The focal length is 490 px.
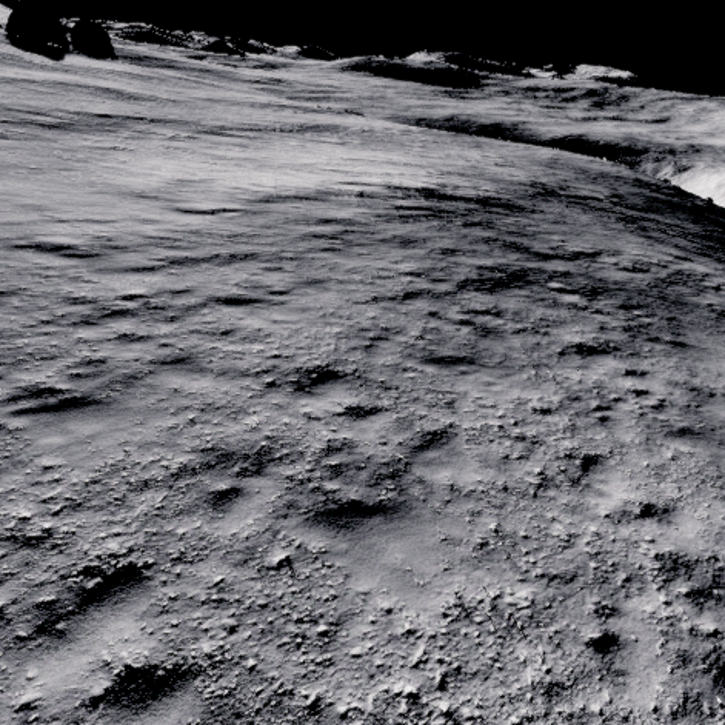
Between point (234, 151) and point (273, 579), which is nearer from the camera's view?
point (273, 579)

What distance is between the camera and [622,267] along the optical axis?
16.3m

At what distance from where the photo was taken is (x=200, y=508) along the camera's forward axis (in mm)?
5374

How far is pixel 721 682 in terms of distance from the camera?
4062mm

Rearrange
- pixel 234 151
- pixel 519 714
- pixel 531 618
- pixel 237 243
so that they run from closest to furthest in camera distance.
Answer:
1. pixel 519 714
2. pixel 531 618
3. pixel 237 243
4. pixel 234 151

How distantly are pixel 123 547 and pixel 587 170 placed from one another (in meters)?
39.5

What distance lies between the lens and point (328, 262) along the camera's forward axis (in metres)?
12.5

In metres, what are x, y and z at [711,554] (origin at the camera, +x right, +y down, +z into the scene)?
(4.06, 2.23, 5.34)

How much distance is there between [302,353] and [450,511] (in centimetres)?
397

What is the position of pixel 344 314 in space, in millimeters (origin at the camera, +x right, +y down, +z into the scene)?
(-333, -942, 9940)

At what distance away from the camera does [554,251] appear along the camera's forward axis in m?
16.6

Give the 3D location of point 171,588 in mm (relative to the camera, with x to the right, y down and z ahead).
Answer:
(-1717, 2062, 4549)

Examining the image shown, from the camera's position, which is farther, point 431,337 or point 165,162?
point 165,162

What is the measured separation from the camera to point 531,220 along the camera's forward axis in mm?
19952

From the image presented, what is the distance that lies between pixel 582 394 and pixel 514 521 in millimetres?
3663

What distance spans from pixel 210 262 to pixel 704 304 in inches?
559

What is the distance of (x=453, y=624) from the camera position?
14.5ft

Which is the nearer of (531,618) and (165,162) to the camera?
(531,618)

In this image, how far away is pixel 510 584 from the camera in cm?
482

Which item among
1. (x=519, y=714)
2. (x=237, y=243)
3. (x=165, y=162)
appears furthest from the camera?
(x=165, y=162)

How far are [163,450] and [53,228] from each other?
9.33 metres

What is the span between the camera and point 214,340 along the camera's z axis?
8577 millimetres

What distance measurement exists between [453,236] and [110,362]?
11452 millimetres
